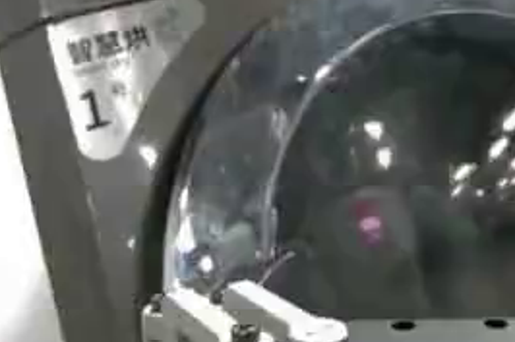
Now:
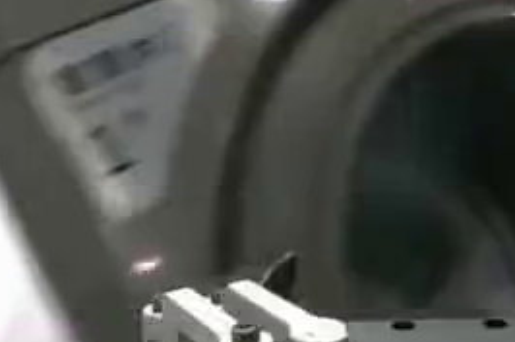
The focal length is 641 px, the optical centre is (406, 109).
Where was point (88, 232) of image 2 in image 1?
[61, 168]
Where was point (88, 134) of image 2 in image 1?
[81, 96]
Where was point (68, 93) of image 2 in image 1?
[72, 62]
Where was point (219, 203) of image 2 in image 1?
[162, 168]
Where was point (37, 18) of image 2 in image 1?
[64, 0]
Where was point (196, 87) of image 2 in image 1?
[168, 75]
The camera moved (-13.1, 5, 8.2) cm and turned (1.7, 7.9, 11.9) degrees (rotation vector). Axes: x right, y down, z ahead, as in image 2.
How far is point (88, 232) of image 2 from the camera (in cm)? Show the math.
Same point in image 1: (61, 168)
Lens distortion: small
With the camera's turn undone = (61, 168) rotated by (-1.7, -7.9, -11.9) degrees = (-40, 280)
Disparity in x = -40 - 88 = -128 px
Pixels from centre = -40 - 406 = -446 px
Depth = (focal length * move right - pixels from centre * move ahead) / disparity = (641 * (-13.1) - (-446) * 8.2) / (-128) = (-8397.1 - (-3657.2)) / (-128) = -4739.9 / (-128) = 37.0 cm
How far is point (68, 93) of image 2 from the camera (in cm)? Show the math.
Same point in image 1: (72, 62)
Lens distortion: small
With the camera's turn undone = (72, 62) rotated by (-1.7, -7.9, -11.9) degrees = (-50, 163)
Disparity in x = -50 - 68 = -118 px
Pixels from centre = -50 - 406 = -456 px
Depth = (focal length * move right - pixels from centre * move ahead) / disparity = (641 * (-13.1) - (-456) * 8.2) / (-118) = (-8397.1 - (-3739.2)) / (-118) = -4657.9 / (-118) = 39.5 cm
